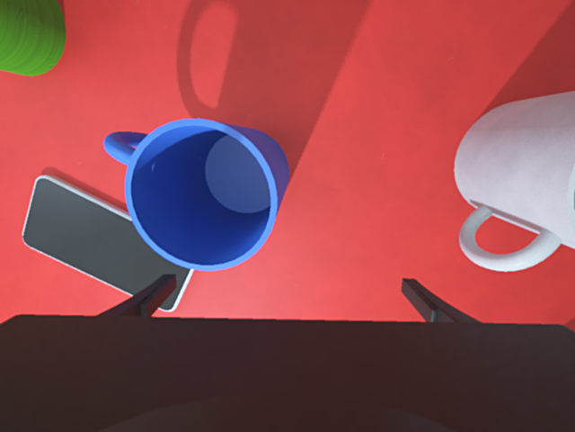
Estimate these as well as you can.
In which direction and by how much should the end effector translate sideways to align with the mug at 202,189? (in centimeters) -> Left by 7.1cm
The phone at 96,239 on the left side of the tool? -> Yes
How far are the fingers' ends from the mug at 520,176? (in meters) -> Around 0.147m
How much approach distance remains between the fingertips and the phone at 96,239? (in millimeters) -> Around 135mm
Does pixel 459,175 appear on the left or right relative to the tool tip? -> Right
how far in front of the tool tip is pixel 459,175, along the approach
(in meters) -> Around 0.117m
